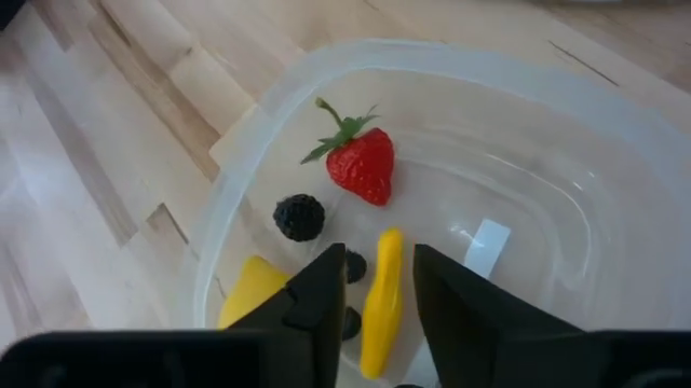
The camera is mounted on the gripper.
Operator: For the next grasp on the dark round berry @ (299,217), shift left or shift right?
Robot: left
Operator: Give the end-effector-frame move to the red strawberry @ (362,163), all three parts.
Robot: 5 mm to the left, 19 mm up, 43 mm forward
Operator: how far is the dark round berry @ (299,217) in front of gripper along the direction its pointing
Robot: 44 mm
